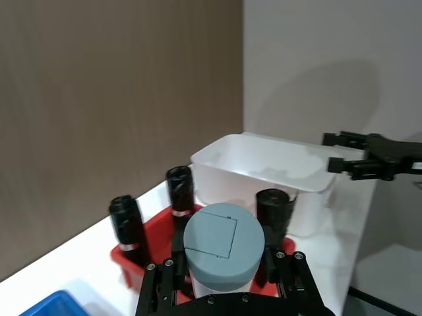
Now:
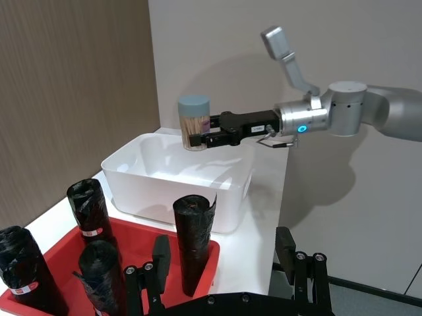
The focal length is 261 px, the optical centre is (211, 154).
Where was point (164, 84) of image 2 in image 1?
[251, 90]
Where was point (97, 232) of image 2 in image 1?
[185, 213]
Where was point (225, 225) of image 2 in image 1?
[302, 227]
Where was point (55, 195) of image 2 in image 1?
[151, 181]
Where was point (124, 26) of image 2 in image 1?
[220, 36]
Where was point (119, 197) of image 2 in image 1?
[203, 189]
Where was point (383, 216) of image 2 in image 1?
out of view
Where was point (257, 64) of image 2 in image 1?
[351, 70]
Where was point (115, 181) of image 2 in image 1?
[202, 174]
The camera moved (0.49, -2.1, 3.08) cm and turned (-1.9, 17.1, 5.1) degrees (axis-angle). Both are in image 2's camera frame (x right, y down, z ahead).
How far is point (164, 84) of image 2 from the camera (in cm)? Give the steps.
Same point in image 1: (251, 90)
Lens distortion: small
With the camera's turn undone = (251, 90) rotated by (1.9, -17.1, -5.1) degrees = (166, 81)
Shift in y = 81 - 84 = -3 px, too small to triangulate
Estimated depth ~ 93.3 cm
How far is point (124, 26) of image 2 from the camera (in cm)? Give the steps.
Same point in image 1: (220, 36)
Lens distortion: small
With the camera's turn undone = (220, 36) rotated by (1.9, -17.1, -5.1) degrees = (128, 23)
Shift in x = 128 - 124 = 4 px, too small to triangulate
Estimated depth ~ 74.2 cm
